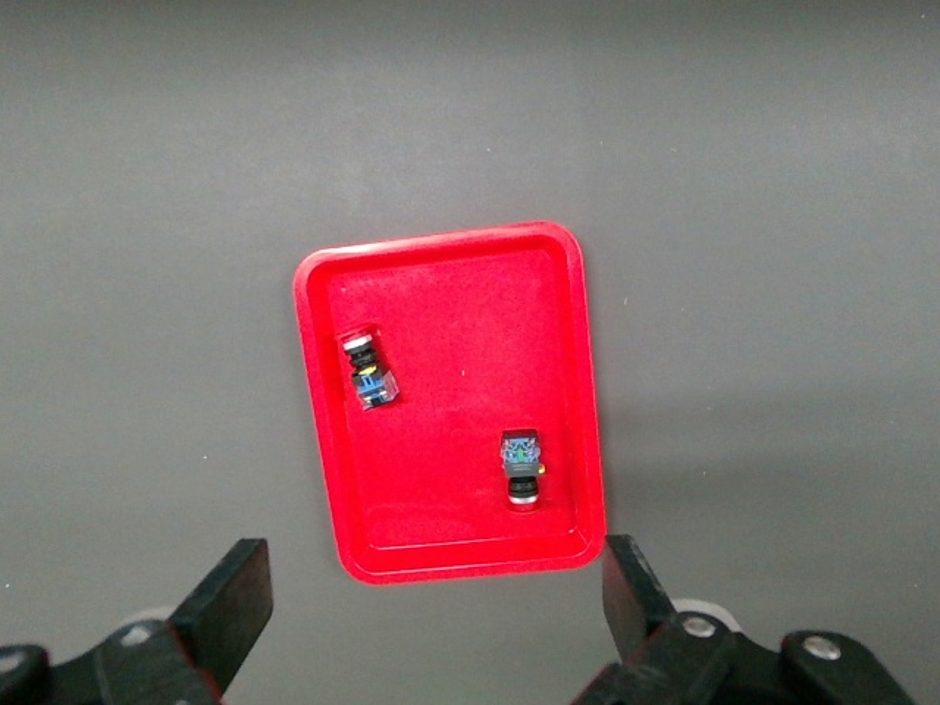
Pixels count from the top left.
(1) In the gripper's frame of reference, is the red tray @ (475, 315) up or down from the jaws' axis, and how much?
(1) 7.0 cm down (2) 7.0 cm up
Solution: (2)
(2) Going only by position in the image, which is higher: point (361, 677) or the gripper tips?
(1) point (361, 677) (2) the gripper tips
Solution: (2)
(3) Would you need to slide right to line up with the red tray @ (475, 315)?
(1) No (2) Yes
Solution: (2)
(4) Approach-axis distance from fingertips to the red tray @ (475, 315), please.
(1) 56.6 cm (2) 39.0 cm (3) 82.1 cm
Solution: (2)
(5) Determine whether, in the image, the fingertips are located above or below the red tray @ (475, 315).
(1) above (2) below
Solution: (2)
